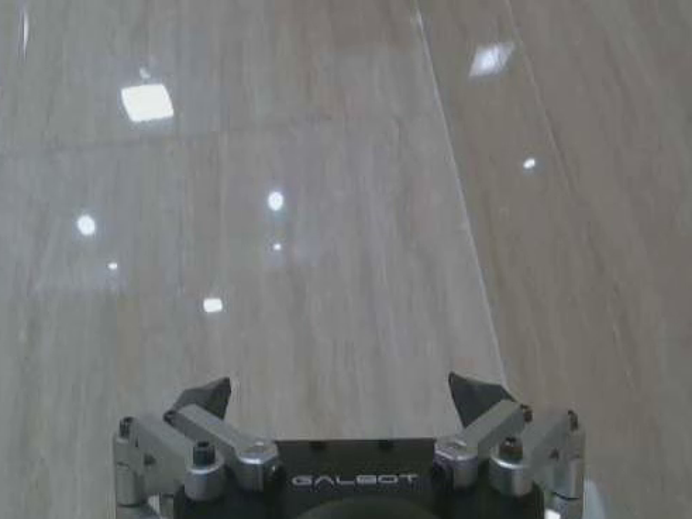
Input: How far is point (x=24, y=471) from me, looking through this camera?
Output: 22.6 inches.
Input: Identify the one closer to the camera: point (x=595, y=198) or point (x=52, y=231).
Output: Point (x=595, y=198).
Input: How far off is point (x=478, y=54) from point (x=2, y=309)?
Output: 30.4 inches.
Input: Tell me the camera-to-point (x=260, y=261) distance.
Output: 28.2 inches.
